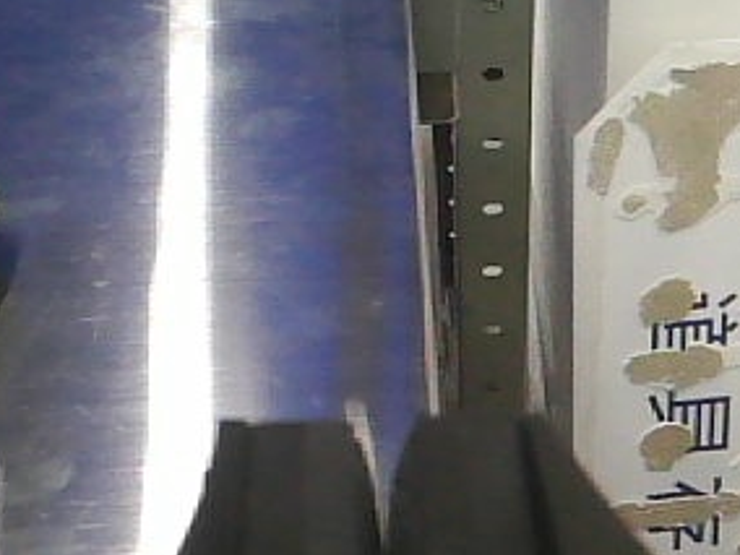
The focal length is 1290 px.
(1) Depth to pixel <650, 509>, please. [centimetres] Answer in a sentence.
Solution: The range from the camera to pixel <650, 509> is 107.0cm.
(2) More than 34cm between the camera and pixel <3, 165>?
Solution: Yes.
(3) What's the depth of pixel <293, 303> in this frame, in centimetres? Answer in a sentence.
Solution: Along the camera's viewing axis, pixel <293, 303> is 37.7cm out.
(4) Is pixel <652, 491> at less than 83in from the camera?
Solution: Yes.
